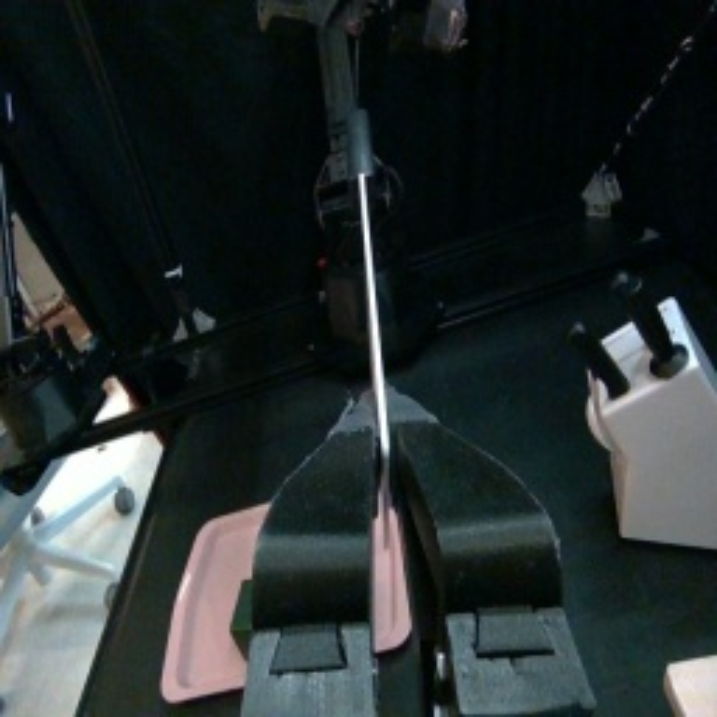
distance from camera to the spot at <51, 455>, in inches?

26.6 in

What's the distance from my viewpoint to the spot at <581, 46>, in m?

0.612 m

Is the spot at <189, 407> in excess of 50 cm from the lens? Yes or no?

yes

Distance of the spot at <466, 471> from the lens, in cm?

9.1 cm

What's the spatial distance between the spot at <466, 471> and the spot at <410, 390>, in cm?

46.0 cm

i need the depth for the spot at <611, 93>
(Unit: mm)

634 mm

